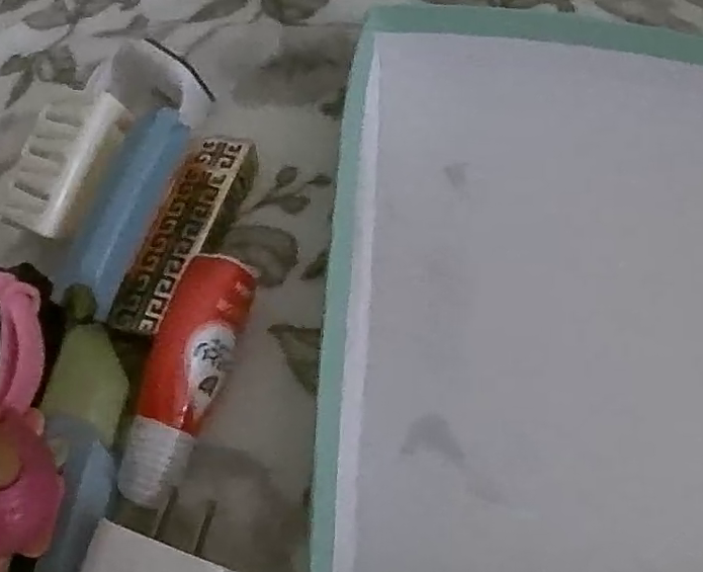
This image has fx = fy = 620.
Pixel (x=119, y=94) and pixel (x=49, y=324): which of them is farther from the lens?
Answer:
I'd go with pixel (x=119, y=94).
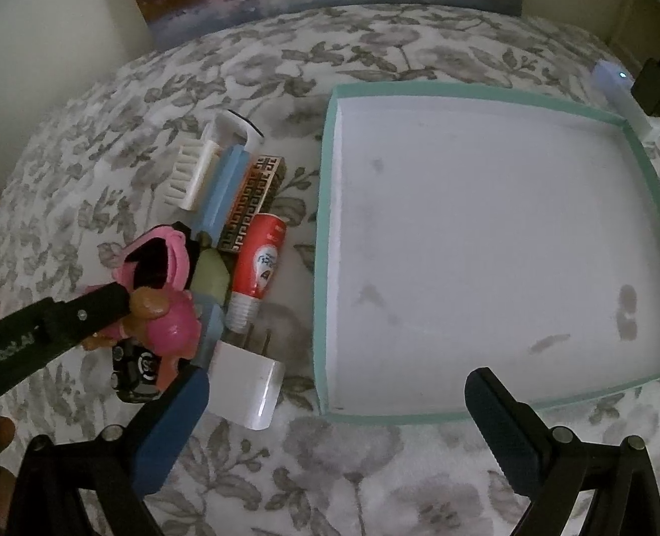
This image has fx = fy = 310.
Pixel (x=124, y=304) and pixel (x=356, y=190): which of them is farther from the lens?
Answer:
I'd go with pixel (x=356, y=190).
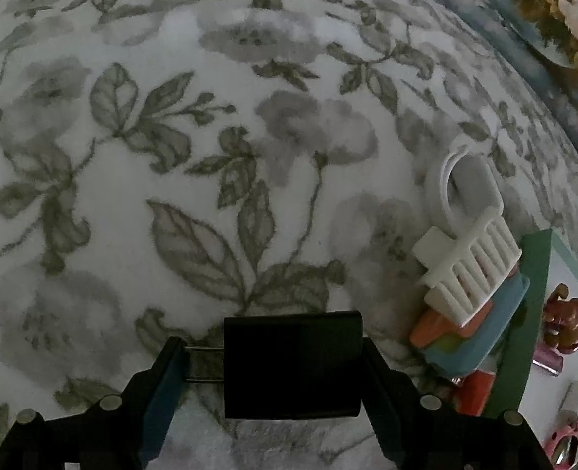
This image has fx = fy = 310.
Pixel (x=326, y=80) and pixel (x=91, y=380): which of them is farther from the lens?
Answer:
I'd go with pixel (x=326, y=80).
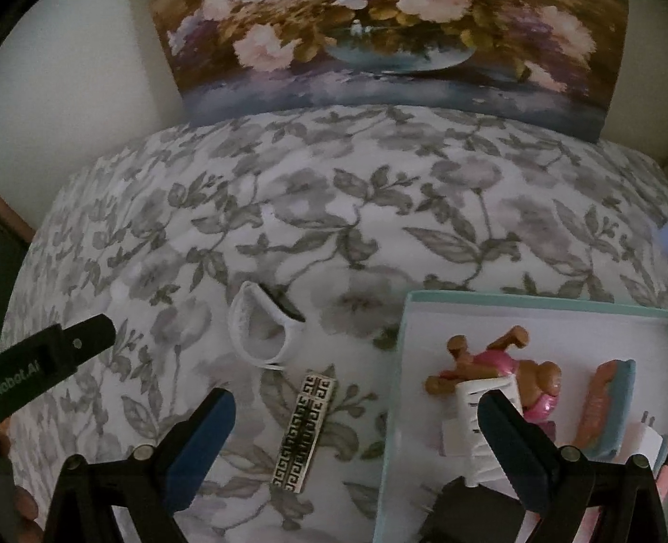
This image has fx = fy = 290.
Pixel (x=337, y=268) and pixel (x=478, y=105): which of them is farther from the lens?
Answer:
I'd go with pixel (x=478, y=105).
